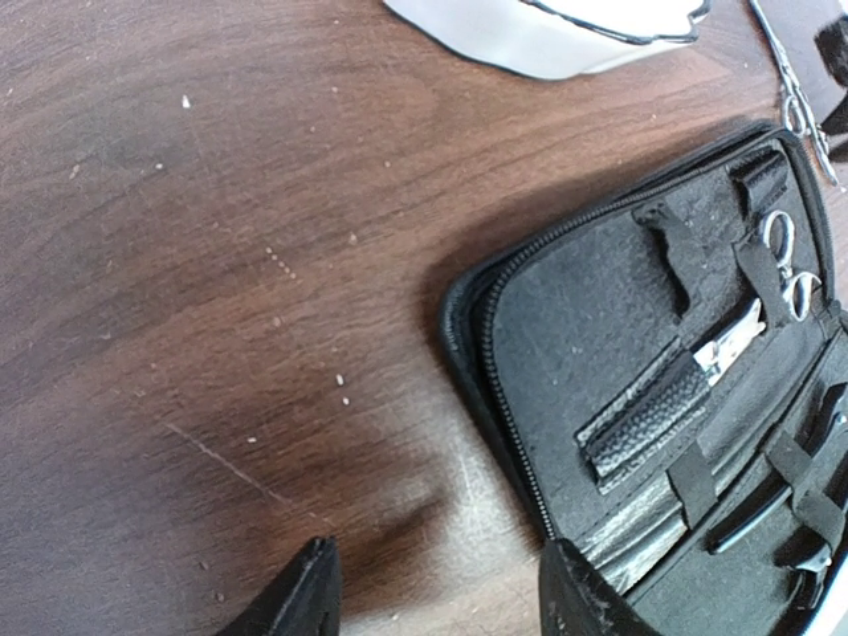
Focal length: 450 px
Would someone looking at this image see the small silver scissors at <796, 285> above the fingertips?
yes

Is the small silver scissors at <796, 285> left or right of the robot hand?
right

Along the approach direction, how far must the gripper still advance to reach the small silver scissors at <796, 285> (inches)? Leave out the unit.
4

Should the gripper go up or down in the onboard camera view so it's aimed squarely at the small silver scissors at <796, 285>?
up

